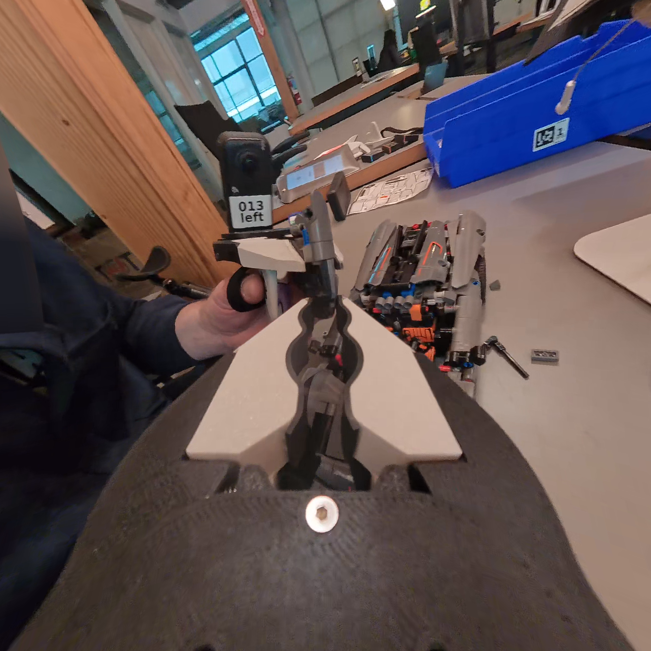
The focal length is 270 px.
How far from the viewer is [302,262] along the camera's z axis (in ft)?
0.48

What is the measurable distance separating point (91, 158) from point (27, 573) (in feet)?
2.13

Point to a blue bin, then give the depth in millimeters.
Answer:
[528, 116], 384 millimeters

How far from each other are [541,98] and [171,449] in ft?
1.83

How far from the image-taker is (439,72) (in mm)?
1085

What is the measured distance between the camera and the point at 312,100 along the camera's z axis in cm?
482.5

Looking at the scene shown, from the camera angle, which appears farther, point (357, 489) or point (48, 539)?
point (48, 539)

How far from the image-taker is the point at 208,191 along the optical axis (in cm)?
407.5

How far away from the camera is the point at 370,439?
0.07 metres

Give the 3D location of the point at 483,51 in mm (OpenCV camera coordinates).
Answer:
(2262, -3921, 3906)

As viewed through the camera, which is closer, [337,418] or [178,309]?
[337,418]

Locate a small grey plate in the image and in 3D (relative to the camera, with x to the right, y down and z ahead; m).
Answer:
(544, 355), at (0.165, 0.022, 0.206)

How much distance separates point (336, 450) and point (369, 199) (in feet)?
1.77

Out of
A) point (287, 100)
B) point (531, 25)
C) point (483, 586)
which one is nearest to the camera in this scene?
point (483, 586)

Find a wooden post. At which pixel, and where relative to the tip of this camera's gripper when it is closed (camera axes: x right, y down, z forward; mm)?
[88,141], offset (-441, -328, 355)

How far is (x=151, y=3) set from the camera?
371.0cm

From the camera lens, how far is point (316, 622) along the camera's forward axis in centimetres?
3.8

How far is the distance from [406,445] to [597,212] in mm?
388

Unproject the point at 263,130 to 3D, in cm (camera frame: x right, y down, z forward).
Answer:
(-109.6, -343.0, 481.0)

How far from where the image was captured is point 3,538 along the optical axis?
0.573ft
